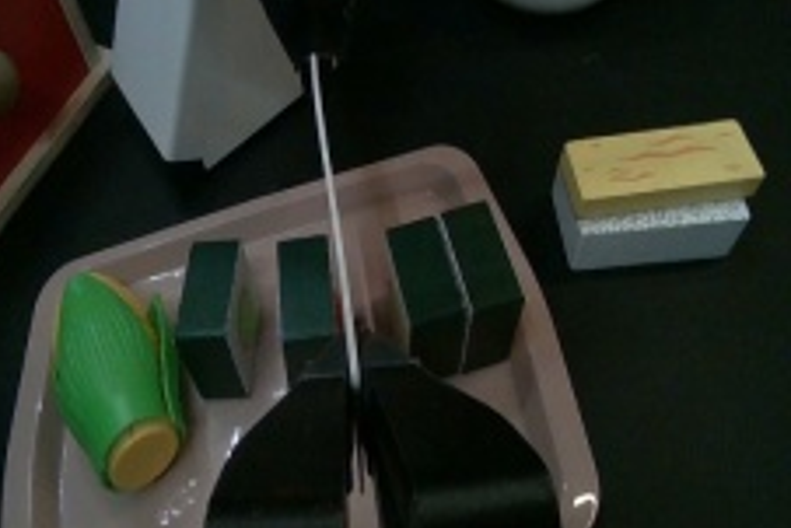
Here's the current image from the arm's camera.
Of the right or left border of the picture, which does the yellow-topped block located at (x=694, y=162) sit nearer to? Answer: Right.
If the yellow-topped block located at (x=694, y=162) were slid sideways to the farther side edge of the photo, which edge would it reach, right or left? Answer: Left.
